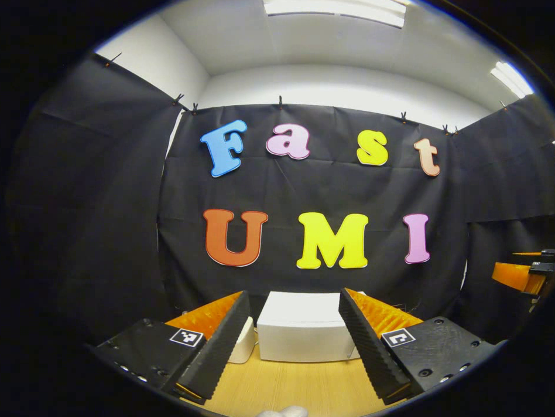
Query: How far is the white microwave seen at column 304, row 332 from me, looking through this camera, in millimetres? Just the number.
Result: 405
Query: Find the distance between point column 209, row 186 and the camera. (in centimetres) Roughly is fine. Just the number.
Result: 85
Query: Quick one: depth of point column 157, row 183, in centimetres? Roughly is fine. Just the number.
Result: 75
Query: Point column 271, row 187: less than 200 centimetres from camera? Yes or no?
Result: yes
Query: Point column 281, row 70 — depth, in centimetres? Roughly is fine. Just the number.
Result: 112
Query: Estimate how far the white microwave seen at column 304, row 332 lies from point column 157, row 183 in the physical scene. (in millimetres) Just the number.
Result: 890
